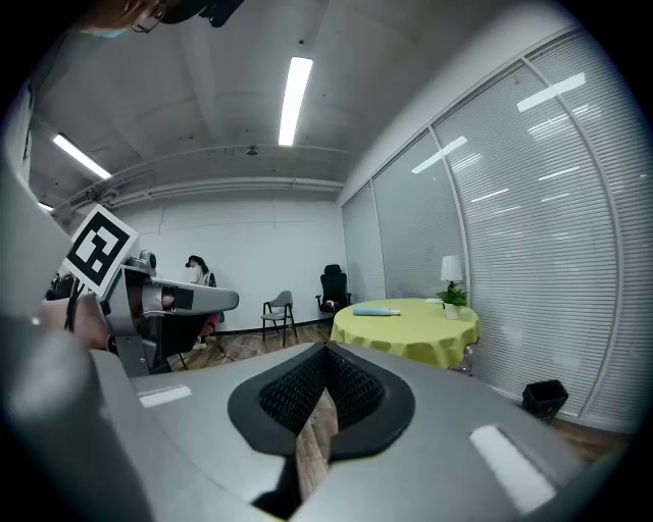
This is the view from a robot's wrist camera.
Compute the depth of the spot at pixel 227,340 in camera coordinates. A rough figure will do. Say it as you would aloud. Two hundred twenty-seven centimetres
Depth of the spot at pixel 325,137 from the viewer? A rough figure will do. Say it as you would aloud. Two hundred thirty-eight centimetres
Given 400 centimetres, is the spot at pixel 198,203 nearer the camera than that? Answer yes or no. Yes
